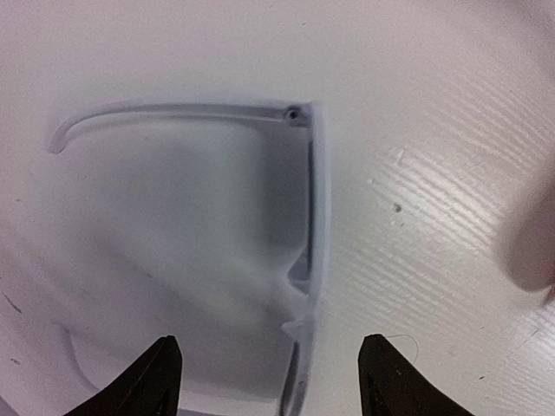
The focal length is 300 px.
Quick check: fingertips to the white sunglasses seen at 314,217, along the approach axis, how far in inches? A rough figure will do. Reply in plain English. The along-axis distance from the fingertips to the white sunglasses seen at 314,217 works out to 2 inches.
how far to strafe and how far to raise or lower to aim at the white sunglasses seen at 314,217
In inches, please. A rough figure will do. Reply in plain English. For a straight-on approach to the white sunglasses seen at 314,217, shift the end effector 1 inch right and 1 inch up.
